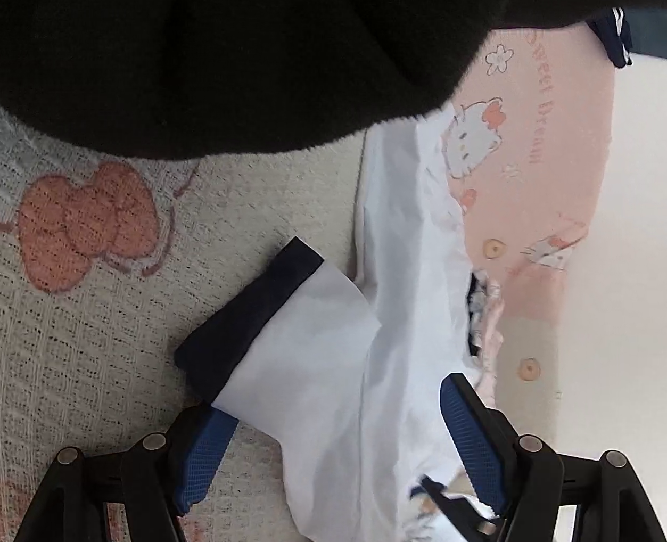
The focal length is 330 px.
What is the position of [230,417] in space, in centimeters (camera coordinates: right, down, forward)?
(-3.4, 4.8, 9.6)

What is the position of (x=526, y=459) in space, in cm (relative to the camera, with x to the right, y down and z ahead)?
(4.6, 4.5, 5.9)

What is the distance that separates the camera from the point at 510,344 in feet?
2.48

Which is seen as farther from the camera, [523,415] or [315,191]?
[523,415]

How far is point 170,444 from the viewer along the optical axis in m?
0.07

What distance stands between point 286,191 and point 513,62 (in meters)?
0.47

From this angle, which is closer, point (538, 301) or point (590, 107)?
point (590, 107)

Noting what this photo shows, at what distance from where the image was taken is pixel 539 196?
64.2 centimetres

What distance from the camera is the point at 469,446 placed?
0.262ft

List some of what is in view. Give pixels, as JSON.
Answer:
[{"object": "black sleeve", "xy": [186, 31]}, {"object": "cream waffle blanket", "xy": [80, 350]}, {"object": "white shirt", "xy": [388, 329]}, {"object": "navy cuff", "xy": [250, 318]}]

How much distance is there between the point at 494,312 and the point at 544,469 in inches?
24.47

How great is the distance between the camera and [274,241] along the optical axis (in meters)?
0.14

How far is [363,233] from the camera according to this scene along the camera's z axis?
0.20 metres

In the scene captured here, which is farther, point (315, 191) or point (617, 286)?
point (617, 286)

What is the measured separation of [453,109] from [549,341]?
25.27 inches

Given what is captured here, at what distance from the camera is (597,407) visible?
611 mm

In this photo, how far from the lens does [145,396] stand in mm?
84

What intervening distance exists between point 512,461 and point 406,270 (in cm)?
14.8
